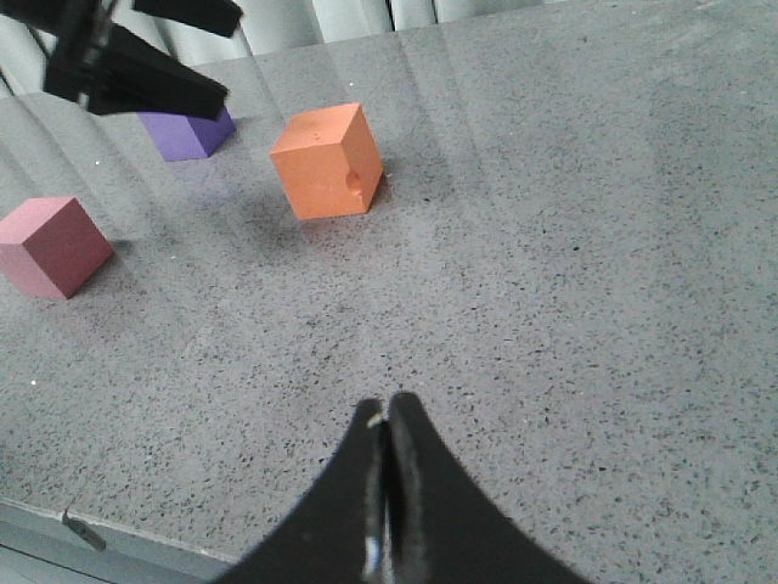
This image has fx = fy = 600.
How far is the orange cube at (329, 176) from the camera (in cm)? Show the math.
True size ≈ 8.2 cm
Edge pixels: (315, 111), (338, 216)
Apparent size = √((338 − 315)² + (216 − 111)²) = 107 px
Distance from the camera = focal length × true size ÷ apparent size = 600 × 8.2 ÷ 107 = 46.0 cm
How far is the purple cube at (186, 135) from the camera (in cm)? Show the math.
True size ≈ 8.1 cm
Edge pixels: (151, 137), (231, 133)
Apparent size = √((231 − 151)² + (137 − 133)²) = 80 px
Distance from the camera = focal length × true size ÷ apparent size = 600 × 8.1 ÷ 80 = 60.8 cm
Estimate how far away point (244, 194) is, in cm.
53.4
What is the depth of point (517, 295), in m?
0.343
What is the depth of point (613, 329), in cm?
30.6
